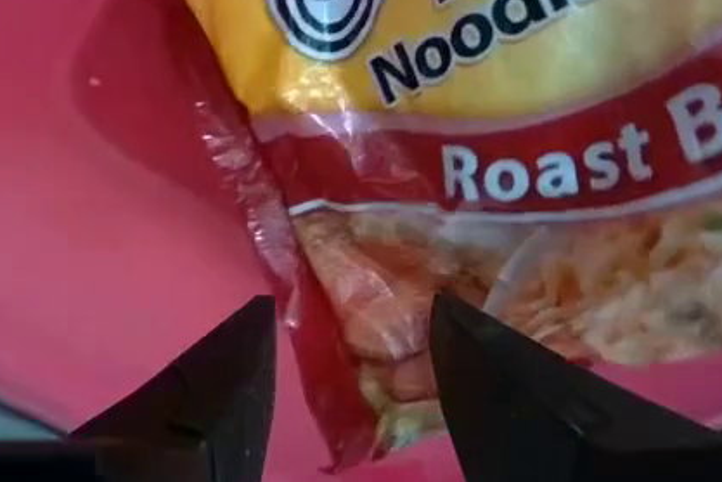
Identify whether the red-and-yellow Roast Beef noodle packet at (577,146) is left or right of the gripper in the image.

Right, no doubt.

